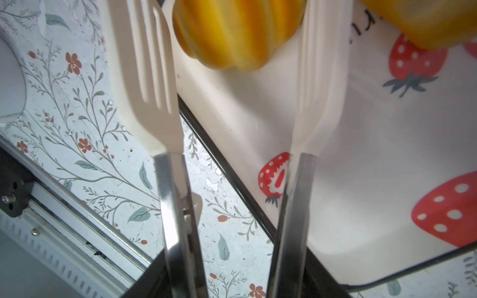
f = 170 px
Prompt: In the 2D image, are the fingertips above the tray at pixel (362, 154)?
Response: No.

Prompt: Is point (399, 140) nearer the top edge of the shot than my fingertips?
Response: Yes.

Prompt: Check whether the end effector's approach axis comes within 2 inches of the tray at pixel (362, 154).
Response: No.

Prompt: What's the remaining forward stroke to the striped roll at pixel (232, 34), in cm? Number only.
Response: 4.3

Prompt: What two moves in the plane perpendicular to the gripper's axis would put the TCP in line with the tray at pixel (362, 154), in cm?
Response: 9.6 to the right, 2.5 up

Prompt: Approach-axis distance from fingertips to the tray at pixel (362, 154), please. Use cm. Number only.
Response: 5.1

